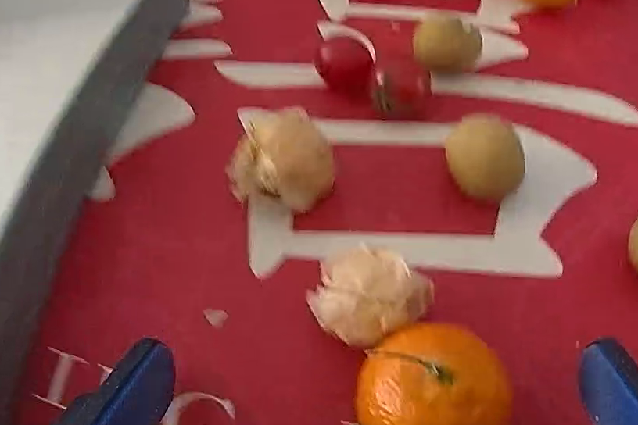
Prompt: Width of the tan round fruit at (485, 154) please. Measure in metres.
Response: 0.024 m

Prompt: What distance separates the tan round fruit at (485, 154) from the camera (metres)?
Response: 0.143 m

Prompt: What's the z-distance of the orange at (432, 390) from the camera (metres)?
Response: 0.092 m

